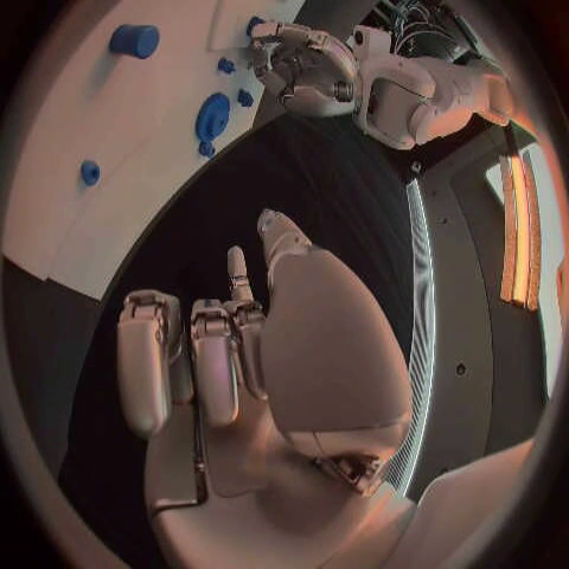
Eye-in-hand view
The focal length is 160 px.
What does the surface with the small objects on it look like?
It is a pale, whitish flat surface next to a dark floor.
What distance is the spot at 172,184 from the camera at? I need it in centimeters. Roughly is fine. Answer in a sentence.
The camera sees the spot at 172,184 at a depth of 19 cm.
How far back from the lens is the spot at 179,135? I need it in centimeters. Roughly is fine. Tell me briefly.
The camera depth at the spot at 179,135 is 15 cm.
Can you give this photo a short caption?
Two robot hands near scattered blue parts
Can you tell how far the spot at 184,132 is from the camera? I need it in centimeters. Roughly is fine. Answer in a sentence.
From the viewpoint of this photo, the spot at 184,132 is 15 cm away.
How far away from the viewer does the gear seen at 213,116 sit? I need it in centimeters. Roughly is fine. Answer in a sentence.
The gear seen at 213,116 is at a depth of 16 cm.
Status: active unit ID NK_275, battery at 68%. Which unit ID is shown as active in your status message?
The active unit ID is NK_275.
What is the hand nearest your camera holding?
Nothing; it's empty
